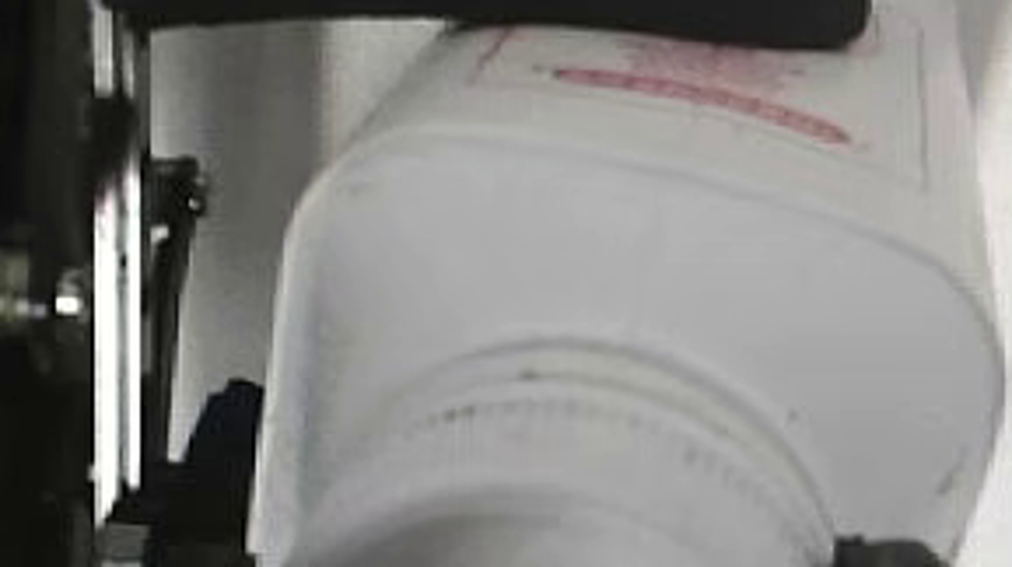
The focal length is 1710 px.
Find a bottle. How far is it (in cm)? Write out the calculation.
Location: (635, 323)
Opposite edges: (257, 496), (987, 448)
Span in pixels = sqrt((987 - 257)^2 + (496 - 448)^2) = 732 px
True span ≈ 5.9 cm
Distance from the camera = focal length * true span / span in pixels = 1710 * 5.9 / 732 = 13.8 cm
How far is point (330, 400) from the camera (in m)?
0.138
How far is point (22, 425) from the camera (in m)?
0.183
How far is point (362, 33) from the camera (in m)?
0.231
